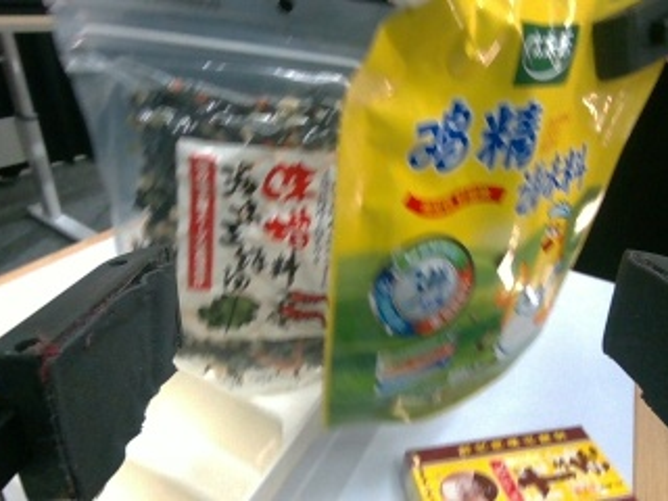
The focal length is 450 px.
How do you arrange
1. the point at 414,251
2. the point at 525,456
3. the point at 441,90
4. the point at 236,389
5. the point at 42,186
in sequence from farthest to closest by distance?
the point at 42,186, the point at 236,389, the point at 525,456, the point at 414,251, the point at 441,90

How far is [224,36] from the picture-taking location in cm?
21.1

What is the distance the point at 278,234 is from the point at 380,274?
95mm

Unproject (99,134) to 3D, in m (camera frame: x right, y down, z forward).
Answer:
(-0.115, -0.057, 0.226)

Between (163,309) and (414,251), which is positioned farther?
(414,251)

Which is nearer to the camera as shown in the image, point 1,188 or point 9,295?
point 9,295

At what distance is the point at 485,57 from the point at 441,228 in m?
0.060

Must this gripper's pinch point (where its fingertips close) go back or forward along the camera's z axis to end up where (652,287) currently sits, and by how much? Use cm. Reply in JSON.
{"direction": "back", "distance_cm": 3.7}

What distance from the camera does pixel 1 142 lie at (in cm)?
149.4

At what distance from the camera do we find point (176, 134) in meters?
0.222

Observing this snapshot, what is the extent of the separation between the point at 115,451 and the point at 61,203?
6.895ft

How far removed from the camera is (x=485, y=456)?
10.24 inches

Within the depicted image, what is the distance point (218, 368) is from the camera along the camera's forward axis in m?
0.294

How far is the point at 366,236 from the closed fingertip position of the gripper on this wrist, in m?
0.051

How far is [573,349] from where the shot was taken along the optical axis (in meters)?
0.380

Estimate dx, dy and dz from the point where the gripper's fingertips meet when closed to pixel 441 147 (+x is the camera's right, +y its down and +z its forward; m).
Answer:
(0.023, -0.043, 0.041)

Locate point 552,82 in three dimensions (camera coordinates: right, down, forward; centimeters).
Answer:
(7.9, -6.1, 16.0)

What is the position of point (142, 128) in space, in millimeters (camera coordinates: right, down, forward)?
(-92, -59, 221)

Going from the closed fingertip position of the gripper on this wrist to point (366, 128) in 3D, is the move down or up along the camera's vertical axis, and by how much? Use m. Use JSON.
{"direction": "up", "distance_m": 0.047}

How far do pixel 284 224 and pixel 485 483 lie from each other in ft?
0.592

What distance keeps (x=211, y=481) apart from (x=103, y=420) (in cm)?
21.4

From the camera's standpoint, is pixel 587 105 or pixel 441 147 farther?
pixel 587 105

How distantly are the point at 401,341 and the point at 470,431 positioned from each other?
15.5 cm

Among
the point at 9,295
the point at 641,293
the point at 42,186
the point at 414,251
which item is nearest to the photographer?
the point at 641,293

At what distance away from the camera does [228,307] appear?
0.269 m

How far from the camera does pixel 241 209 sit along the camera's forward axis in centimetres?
24.0

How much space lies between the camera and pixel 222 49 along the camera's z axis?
0.213 meters
